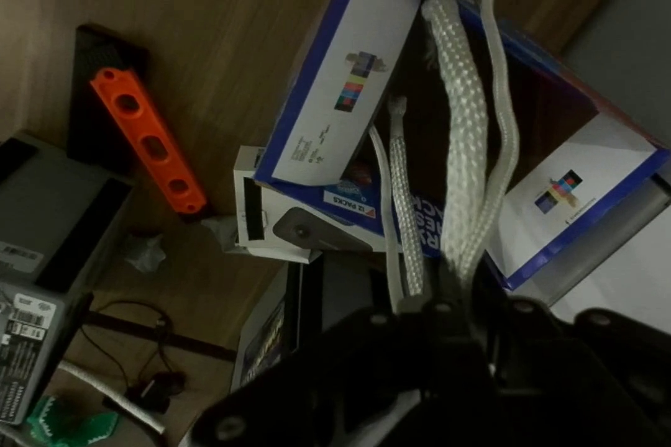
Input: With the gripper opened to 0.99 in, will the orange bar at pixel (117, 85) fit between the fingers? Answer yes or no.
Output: no
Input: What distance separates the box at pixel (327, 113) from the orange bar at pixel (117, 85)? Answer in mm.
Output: around 289 mm
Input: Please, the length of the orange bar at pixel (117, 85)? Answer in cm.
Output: around 19.0 cm
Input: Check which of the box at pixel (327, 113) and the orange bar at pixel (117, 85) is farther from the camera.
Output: the orange bar
